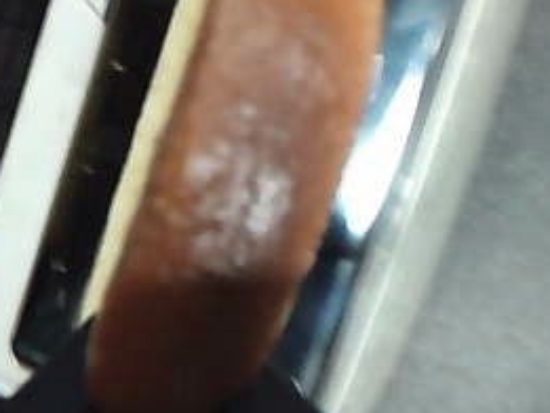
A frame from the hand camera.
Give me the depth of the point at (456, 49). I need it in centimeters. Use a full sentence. The camera is separated from the point at (456, 49) by 20 centimeters.
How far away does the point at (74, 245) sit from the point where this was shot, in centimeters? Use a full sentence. The camera is separated from the point at (74, 245) by 23 centimeters.
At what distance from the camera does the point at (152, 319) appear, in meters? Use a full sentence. In camera coordinates, the point at (152, 319) has a depth of 0.10 meters.
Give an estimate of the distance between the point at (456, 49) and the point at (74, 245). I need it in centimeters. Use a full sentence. A string stretched from the point at (456, 49) to the point at (74, 245) would measure 10 centimeters.
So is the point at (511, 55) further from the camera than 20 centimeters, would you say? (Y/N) Y
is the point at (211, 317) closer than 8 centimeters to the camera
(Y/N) N
